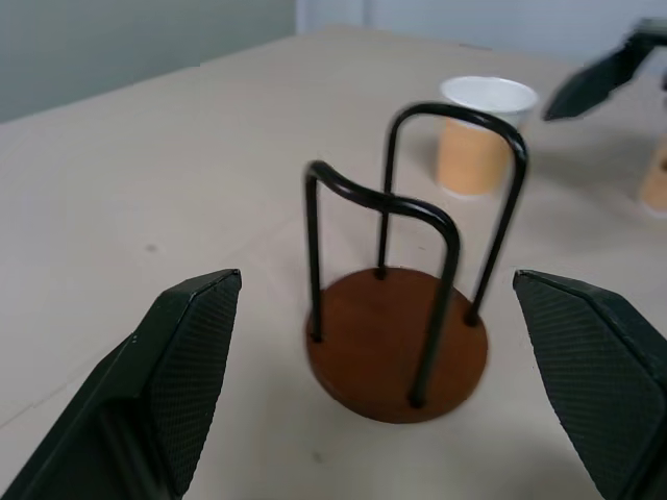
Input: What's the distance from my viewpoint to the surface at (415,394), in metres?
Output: 0.197 metres
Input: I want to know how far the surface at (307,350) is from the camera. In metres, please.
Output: 0.230 metres
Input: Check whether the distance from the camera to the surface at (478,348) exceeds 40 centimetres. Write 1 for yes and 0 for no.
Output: 0
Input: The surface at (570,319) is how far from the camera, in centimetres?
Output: 8.1 centimetres
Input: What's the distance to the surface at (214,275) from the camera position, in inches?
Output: 3.7 inches
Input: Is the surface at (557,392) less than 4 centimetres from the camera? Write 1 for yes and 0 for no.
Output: 0
